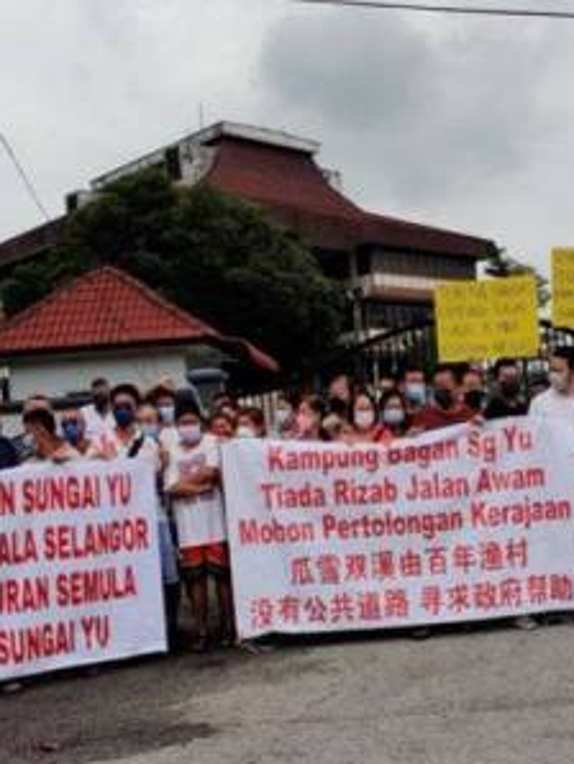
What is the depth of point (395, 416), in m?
7.84
